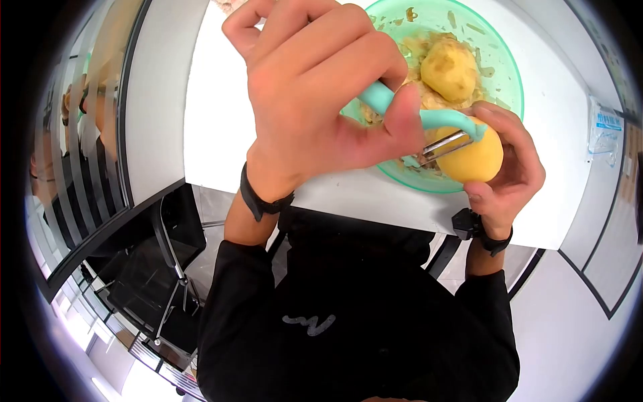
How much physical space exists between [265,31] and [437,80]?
183mm

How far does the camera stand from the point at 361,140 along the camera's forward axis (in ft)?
0.367

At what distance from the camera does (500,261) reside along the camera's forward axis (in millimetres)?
269

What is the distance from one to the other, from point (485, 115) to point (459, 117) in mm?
41

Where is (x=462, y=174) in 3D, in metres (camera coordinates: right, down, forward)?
(0.087, -0.017, 0.124)

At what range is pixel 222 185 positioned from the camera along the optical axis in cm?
30.4

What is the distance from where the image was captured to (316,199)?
1.013ft

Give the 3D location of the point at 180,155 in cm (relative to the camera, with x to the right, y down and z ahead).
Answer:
(-27.4, -7.6, 27.4)

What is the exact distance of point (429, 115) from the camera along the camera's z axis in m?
0.100

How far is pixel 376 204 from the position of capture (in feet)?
0.997

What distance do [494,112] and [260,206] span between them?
0.716ft

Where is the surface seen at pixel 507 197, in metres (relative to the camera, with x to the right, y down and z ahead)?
(0.149, -0.002, 0.134)

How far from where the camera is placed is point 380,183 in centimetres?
28.7

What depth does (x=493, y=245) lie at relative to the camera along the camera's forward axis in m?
0.206

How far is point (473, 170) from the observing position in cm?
11.7
